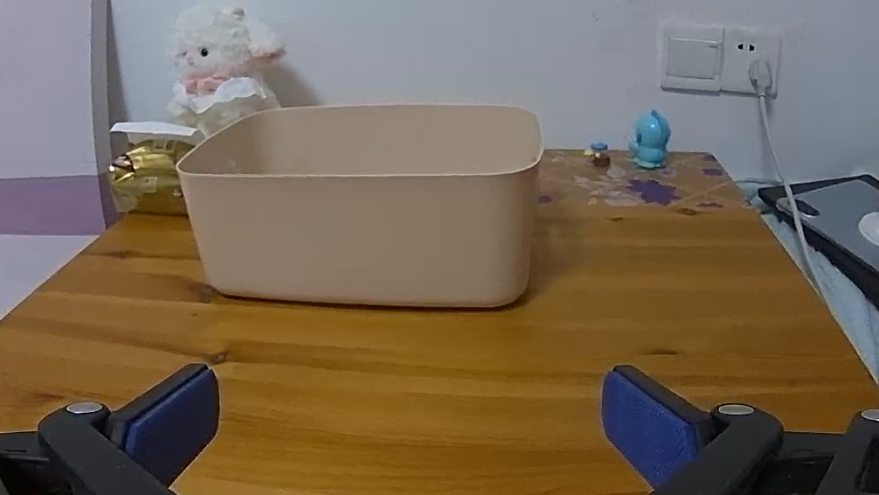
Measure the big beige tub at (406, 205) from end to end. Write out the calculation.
Real span ~ 27.4 cm
Edge pixels: (185, 201), (534, 207)
Apparent span = sqrt((534 - 185)**2 + (207 - 201)**2) = 349 px
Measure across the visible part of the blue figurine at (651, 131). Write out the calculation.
Real span ~ 7.5 cm
Edge pixels: (644, 168), (655, 110)
Apparent span = sqrt((655 - 644)**2 + (168 - 110)**2) = 59 px
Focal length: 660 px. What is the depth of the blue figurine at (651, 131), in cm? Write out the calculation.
Depth = focal length * real span / apparent span = 660 * 7.5 / 59 = 83.9 cm
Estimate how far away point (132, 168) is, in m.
0.744
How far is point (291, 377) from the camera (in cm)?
45.0
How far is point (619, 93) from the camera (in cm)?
84.5
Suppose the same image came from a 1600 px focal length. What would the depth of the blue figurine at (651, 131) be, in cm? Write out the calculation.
Depth = focal length * real span / apparent span = 1600 * 7.5 / 59 = 203.4 cm
